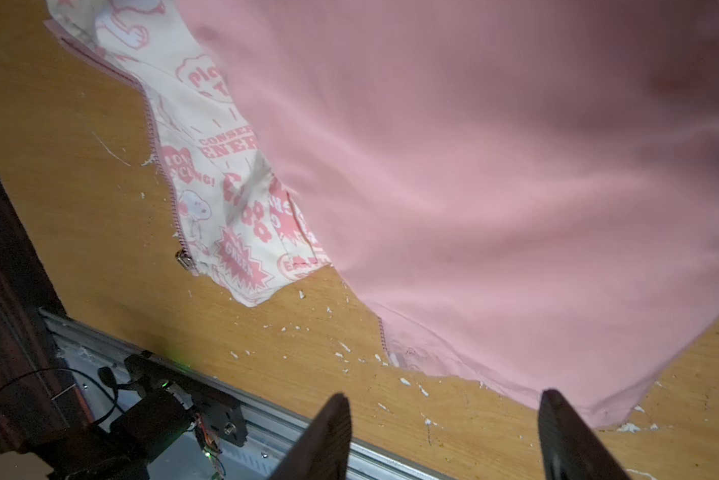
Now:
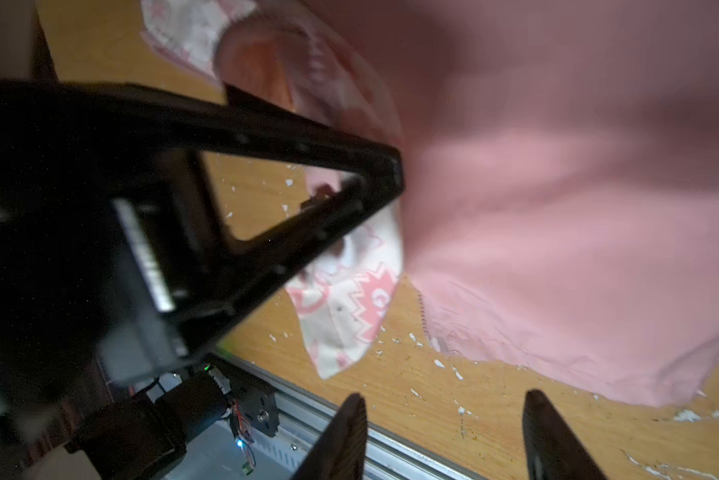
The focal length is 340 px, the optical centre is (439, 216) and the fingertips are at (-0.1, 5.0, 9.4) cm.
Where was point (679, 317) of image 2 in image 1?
[625, 357]
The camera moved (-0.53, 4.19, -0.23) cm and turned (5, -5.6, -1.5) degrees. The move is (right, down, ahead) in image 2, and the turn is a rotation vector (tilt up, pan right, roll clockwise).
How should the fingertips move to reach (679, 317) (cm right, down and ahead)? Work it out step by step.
In image 1: (625, 357)
Lens distortion: small
Corrected for the turn = (625, 357) rotated by (-5, 5.6, 1.5) degrees = (676, 409)
Disparity in y = 409 - 317 = 92 px
Pixels from centre = 409 - 216 = 193 px
Depth = (focal length * move down - pixels from centre * move ahead) / disparity = (340 * 4.19 - 193 * (-0.23)) / 92 = (1424.6 - (-44.39)) / 92 = 1468.99 / 92 = 16.0 cm
Right of the camera ≈ 11.3 cm
Down from the camera ≈ 4.4 cm
From the fingertips = (right, down, depth) - fingertips = (11.3, 4.4, 16.0) - (-0.1, 5.0, 9.4) = (11.4, -0.6, 6.6) cm
Between the fingers? no
